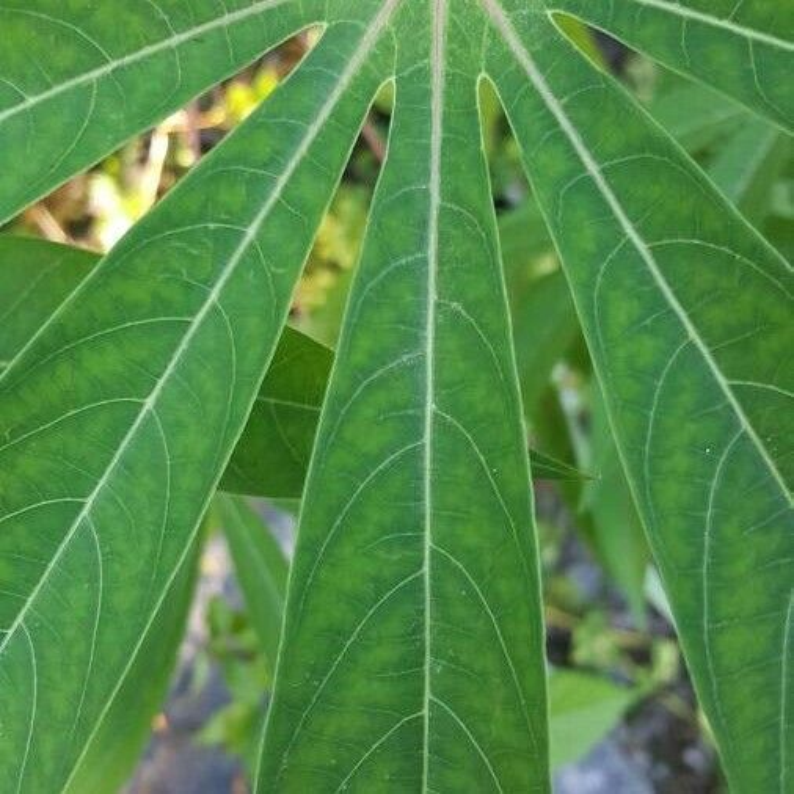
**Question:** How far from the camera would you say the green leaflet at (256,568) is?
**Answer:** About 18.2 in

